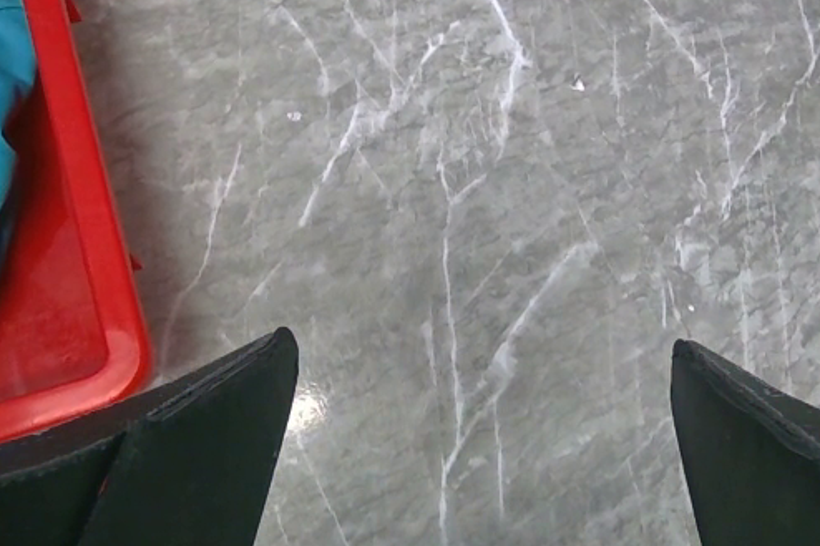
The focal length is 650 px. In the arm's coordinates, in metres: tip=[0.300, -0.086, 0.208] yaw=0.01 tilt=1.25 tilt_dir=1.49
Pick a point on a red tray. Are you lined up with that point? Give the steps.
Red tray: pixel (65, 349)
Where the gripper would land if lowered vertically: (405, 439)
Offset right in the image: about -0.161 m
Offset up in the image: about 0.034 m
Image right, in the arm's axes = (cos(yaw), sin(yaw)) = (cos(0.01), sin(0.01)) = (1.000, 0.010)
Image up, in the arm's axes = (-sin(yaw), cos(yaw)) = (-0.010, 1.000)
Move = offset right * image right + offset up * image up = -0.161 * (1.000, 0.010) + 0.034 * (-0.010, 1.000) = (-0.161, 0.032) m
New position = tip + move = (0.300, -0.086) + (-0.161, 0.032) = (0.139, -0.054) m
Distance to move = sqrt((-0.161)^2 + 0.032^2) = 0.164 m
Lined up (within 0.02 m)? 0.164 >= 0.02, so no
